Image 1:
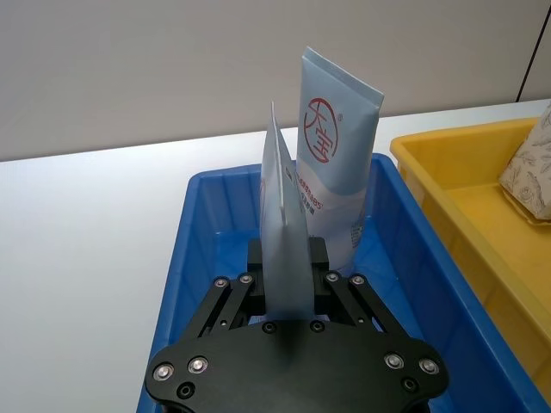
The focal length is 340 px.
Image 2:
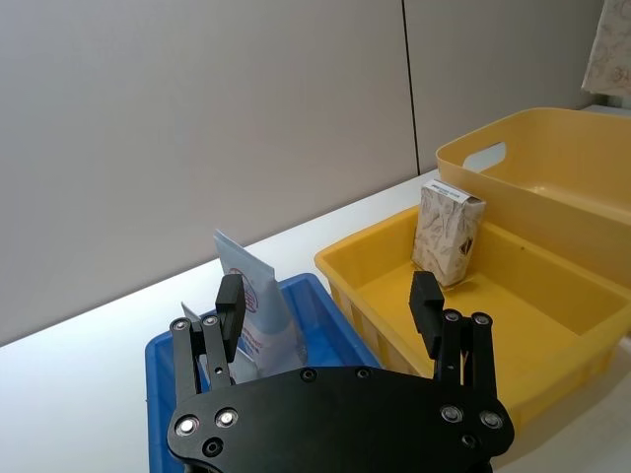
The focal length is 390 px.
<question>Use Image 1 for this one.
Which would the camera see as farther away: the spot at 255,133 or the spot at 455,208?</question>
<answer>spot at 255,133</answer>
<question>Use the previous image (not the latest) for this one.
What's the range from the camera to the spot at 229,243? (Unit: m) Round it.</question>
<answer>0.34</answer>
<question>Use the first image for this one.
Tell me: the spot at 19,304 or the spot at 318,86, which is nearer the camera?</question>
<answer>spot at 318,86</answer>
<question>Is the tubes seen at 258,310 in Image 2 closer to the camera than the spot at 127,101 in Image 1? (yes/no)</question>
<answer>yes</answer>
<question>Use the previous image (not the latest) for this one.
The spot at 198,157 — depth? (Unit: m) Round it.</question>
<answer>0.43</answer>
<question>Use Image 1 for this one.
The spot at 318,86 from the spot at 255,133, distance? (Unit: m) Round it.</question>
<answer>0.28</answer>
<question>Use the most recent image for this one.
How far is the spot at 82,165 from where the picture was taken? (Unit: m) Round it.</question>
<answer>0.44</answer>
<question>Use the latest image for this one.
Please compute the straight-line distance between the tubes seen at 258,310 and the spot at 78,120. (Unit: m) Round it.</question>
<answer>0.32</answer>
